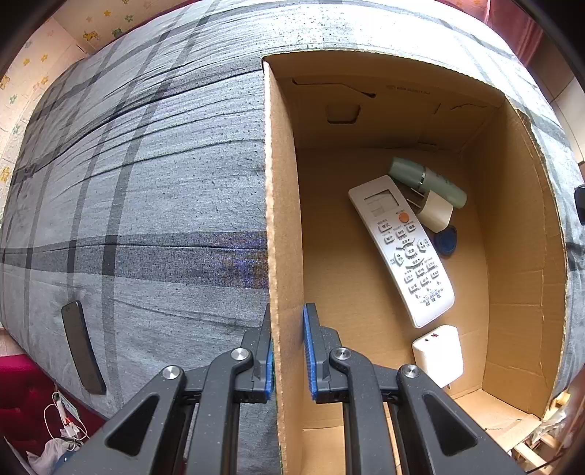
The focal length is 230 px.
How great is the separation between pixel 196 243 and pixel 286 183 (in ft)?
0.48

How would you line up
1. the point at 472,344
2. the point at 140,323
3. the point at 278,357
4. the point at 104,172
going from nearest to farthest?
1. the point at 278,357
2. the point at 472,344
3. the point at 140,323
4. the point at 104,172

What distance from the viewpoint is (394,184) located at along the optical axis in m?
0.19

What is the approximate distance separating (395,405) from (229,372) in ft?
0.20

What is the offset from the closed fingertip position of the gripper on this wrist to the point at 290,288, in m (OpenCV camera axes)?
(0.001, -0.018, -0.028)

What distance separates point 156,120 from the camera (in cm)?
26.2

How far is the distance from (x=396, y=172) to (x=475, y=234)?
11.6cm

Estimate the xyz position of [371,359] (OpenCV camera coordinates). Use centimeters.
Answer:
(7.5, 9.7, 17.8)

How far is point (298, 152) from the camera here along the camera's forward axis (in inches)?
8.40

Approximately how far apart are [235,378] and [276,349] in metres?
0.02

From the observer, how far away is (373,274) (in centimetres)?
18.9

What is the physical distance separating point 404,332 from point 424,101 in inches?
8.14

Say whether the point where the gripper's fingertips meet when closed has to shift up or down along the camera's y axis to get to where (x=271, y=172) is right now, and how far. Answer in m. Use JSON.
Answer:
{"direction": "up", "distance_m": 0.069}

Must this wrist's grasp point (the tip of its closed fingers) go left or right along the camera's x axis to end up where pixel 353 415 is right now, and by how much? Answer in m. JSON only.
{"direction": "right", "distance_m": 0.019}

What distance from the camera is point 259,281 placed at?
0.669ft

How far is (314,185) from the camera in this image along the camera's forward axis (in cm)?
20.6

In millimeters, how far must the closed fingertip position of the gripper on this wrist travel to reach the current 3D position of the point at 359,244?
99

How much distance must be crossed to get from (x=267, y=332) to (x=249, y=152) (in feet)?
0.66

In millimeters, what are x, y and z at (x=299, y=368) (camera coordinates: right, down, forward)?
(6, 61, 107)

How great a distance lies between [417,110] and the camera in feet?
0.48

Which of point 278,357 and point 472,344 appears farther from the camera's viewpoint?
point 472,344

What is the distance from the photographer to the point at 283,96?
134mm

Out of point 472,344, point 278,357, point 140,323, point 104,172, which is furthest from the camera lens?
point 104,172

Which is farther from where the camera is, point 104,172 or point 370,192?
point 104,172

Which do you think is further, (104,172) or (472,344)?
(104,172)

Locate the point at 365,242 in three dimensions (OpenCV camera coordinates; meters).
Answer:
(0.069, -0.009, 0.194)

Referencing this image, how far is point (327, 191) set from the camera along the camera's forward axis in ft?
0.67
